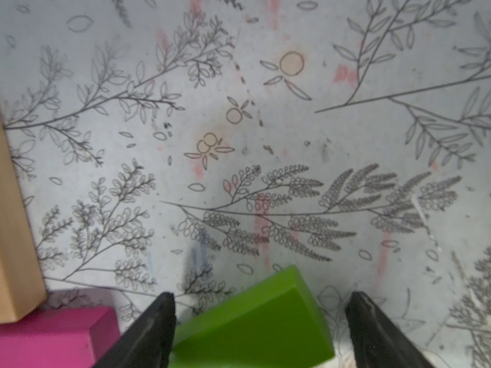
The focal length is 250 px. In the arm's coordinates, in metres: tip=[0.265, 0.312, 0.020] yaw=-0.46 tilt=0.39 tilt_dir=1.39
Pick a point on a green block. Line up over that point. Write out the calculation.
Green block: pixel (261, 337)
Spot straight below the gripper: (263, 306)
Error right in the picture ≈ 0.001 m
Error up in the picture ≈ -0.006 m
Picture right, in the arm's axes = (cos(yaw), sin(yaw)) = (cos(-0.46), sin(-0.46)) = (0.896, -0.444)
Picture up, in the arm's axes = (-sin(yaw), cos(yaw)) = (0.444, 0.896)
Move = error right · picture right + error up · picture up = 0.001 · (0.896, -0.444) + (-0.006) · (0.444, 0.896) = (-0.002, -0.006) m
Goal = tip + move = (0.265, 0.312) + (-0.002, -0.006) = (0.263, 0.306) m
Length of the move = √((-0.002)² + (-0.006)²) = 0.006 m
Lined up already (within 0.02 m)? 0.006 < 0.02, so yes
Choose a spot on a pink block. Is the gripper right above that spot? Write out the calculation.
Pink block: pixel (43, 349)
Spot straight below the gripper: (263, 306)
Error right in the picture ≈ -0.086 m
Error up in the picture ≈ -0.018 m
Picture right, in the arm's axes = (cos(yaw), sin(yaw)) = (cos(-0.46), sin(-0.46)) = (0.896, -0.444)
Picture up, in the arm's axes = (-sin(yaw), cos(yaw)) = (0.444, 0.896)
Move = error right · picture right + error up · picture up = -0.086 · (0.896, -0.444) + (-0.018) · (0.444, 0.896) = (-0.085, 0.022) m
Goal = tip + move = (0.265, 0.312) + (-0.085, 0.022) = (0.180, 0.334) m
Length of the move = √((-0.085)² + 0.022²) = 0.088 m
Lined up (within 0.02 m)? 0.088 ≥ 0.02, so no
